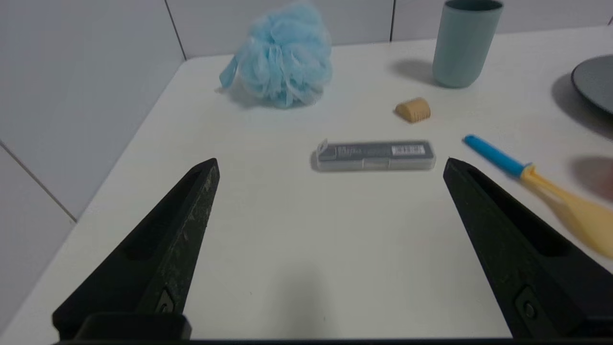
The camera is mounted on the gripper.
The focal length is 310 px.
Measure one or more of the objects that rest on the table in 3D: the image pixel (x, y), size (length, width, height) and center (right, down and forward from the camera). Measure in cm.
gray plastic case: [412, 155]; [12.1, 2.9, 1.7]; [7.3, -1.4, 33.4] cm

